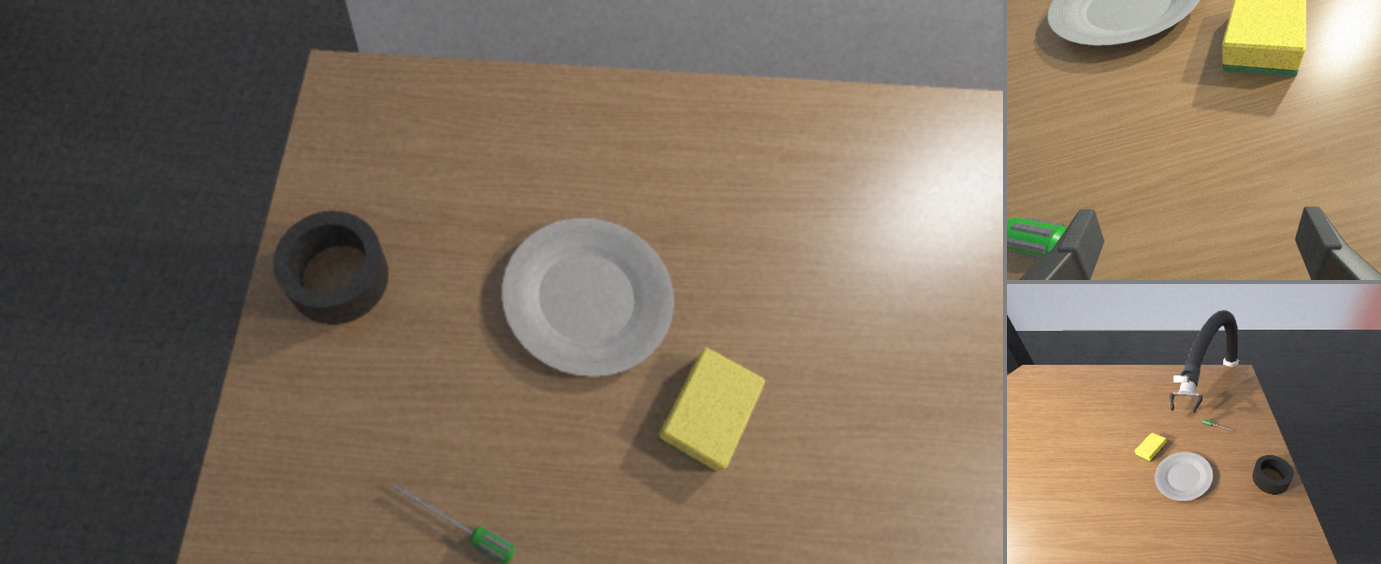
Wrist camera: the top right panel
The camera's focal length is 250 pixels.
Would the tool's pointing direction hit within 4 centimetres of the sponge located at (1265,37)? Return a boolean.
false

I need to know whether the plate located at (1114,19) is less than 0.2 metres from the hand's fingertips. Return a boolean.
false

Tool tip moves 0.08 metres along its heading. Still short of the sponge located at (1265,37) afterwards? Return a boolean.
true

